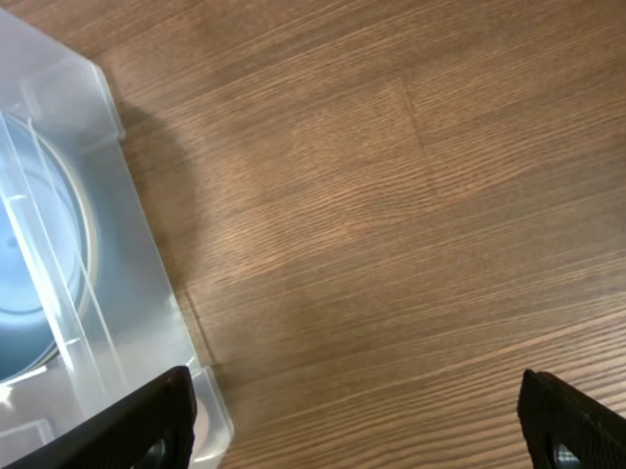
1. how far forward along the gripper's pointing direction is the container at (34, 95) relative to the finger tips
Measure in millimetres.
~206 millimetres
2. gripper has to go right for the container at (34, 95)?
no
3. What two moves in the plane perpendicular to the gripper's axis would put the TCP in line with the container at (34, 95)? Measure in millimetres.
left 214 millimetres, up 40 millimetres
